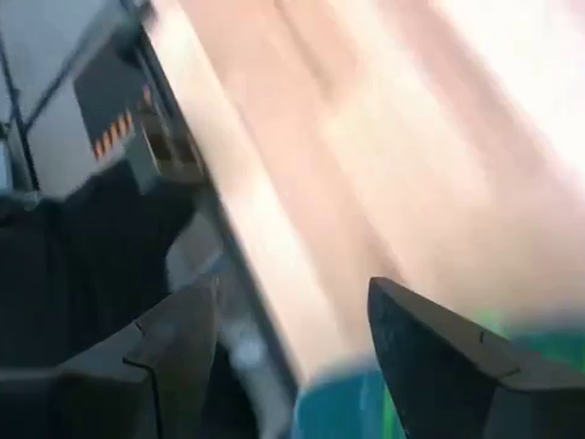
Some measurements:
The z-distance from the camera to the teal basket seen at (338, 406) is 218 mm.
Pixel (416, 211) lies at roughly 228 mm from the camera.
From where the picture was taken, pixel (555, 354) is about 185 mm away.
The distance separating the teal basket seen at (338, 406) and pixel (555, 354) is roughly 107 mm.
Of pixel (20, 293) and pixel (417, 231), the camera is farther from pixel (20, 293).
